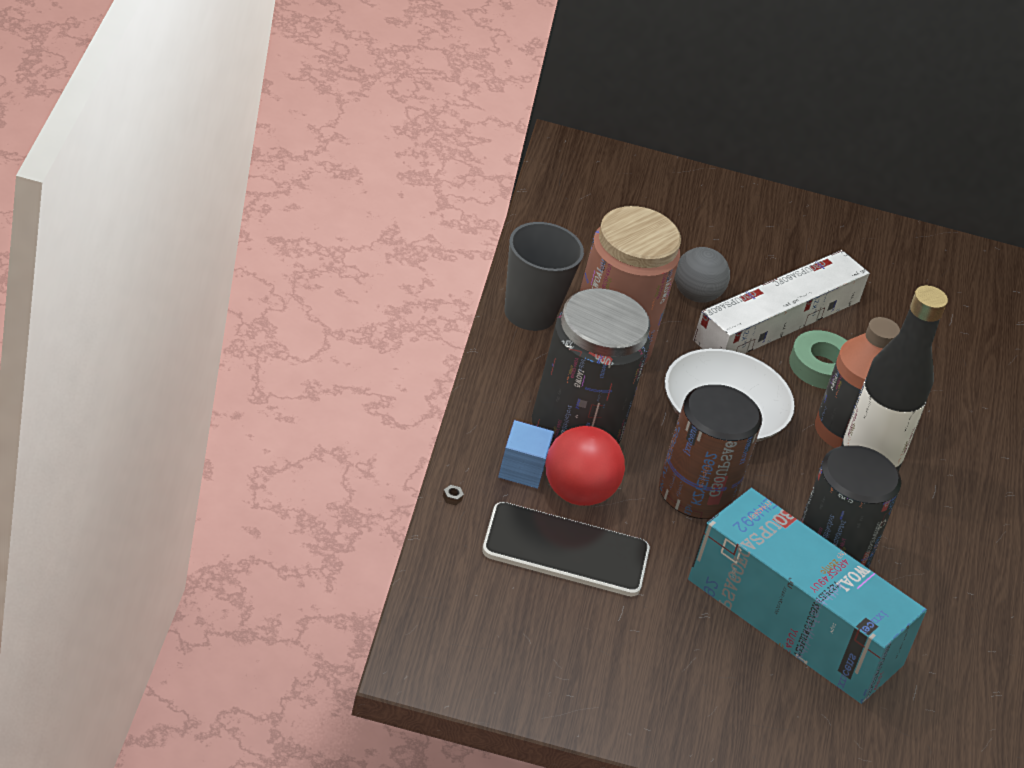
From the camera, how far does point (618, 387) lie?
248.0cm

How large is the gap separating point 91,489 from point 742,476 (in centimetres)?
61.5

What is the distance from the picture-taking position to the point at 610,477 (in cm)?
245.2

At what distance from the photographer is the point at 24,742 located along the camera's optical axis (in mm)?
2561

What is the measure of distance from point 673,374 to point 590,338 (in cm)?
19.5

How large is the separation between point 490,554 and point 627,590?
4.98 inches

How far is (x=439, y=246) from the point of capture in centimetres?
413.9

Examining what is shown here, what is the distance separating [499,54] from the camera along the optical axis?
454.7 cm

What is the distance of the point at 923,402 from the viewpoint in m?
2.50

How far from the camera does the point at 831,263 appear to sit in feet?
9.08

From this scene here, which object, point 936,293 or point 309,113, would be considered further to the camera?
point 309,113

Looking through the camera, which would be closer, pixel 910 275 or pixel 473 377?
pixel 473 377

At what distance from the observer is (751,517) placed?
2.41m

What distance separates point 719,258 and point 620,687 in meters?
0.56

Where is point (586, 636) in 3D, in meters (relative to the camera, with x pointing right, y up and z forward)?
(0.065, -0.222, 2.371)

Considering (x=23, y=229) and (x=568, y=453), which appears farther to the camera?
(x=568, y=453)

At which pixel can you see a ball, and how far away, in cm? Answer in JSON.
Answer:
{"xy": [702, 274], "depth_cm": 270.6}

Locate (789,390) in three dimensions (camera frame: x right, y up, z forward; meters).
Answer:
(0.270, -0.006, 2.623)
